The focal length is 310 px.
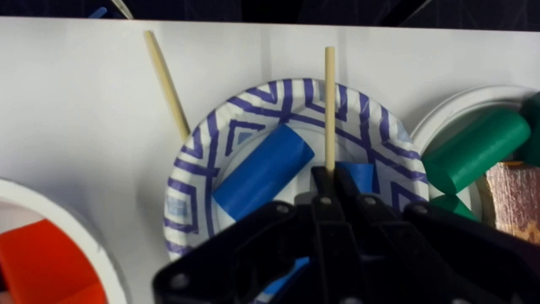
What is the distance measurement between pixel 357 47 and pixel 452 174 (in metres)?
0.103

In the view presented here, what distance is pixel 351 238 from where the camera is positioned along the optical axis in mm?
97

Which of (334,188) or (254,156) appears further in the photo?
(254,156)

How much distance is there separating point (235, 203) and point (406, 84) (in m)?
0.144

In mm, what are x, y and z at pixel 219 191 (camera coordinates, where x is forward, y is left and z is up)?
(179, 31, -22)

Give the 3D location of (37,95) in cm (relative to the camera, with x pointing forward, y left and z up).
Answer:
(19.5, 14.8, 3.6)

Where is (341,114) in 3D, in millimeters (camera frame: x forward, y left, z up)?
(184, -41, 23)

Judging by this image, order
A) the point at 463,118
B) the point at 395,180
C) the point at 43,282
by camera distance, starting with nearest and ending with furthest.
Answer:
the point at 43,282
the point at 395,180
the point at 463,118

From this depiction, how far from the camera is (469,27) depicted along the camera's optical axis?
1105mm

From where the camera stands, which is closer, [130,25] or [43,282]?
[43,282]

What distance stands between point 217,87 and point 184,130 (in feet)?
0.118

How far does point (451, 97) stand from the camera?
208mm

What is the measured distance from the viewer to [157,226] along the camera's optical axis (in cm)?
20.4

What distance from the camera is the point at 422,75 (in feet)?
0.715

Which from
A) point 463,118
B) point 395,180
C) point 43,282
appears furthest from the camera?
point 463,118

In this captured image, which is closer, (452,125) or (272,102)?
(272,102)

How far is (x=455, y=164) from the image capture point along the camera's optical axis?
0.193 meters

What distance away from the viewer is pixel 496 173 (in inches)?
8.31

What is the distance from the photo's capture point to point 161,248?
0.669 ft

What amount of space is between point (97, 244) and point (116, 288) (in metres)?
0.022

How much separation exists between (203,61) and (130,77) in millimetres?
48

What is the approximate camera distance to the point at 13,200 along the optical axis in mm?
136

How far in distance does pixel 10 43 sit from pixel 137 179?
11.4 cm
